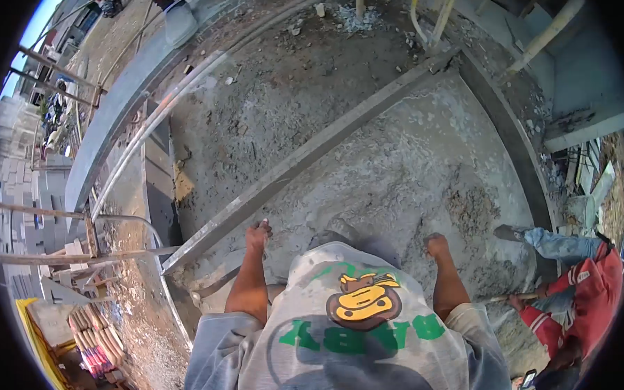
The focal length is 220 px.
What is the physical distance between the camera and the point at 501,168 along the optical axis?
90.4 cm

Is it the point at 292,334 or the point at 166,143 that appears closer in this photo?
the point at 292,334

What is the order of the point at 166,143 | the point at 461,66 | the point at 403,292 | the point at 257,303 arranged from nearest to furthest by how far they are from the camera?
the point at 403,292, the point at 257,303, the point at 461,66, the point at 166,143

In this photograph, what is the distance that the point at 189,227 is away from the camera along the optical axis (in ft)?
4.436

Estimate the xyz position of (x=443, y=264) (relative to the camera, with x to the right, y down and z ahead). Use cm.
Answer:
(33.3, 17.8, 45.2)

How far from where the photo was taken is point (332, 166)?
1.145m

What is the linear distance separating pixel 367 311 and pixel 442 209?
3.206 feet

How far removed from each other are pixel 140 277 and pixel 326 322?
2.076 m

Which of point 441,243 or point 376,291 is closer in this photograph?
point 376,291

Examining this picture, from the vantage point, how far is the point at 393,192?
3.598 feet

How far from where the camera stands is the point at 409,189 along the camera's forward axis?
3.512ft

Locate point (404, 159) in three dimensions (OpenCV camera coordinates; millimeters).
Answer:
(489, -187, 1059)

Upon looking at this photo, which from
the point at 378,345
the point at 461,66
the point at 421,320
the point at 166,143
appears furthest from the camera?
the point at 166,143

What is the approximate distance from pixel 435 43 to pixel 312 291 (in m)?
1.173

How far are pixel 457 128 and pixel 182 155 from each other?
1.842 metres

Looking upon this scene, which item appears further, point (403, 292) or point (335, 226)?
point (335, 226)

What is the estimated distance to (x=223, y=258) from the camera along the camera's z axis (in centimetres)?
122.7

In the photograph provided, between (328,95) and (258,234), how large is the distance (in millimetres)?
1026

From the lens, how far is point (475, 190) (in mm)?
924

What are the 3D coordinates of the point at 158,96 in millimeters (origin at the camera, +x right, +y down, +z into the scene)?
(-1373, -866, 1402)

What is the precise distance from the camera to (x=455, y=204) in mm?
967

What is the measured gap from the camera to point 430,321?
20.1cm

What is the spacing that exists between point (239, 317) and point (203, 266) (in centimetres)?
113.5
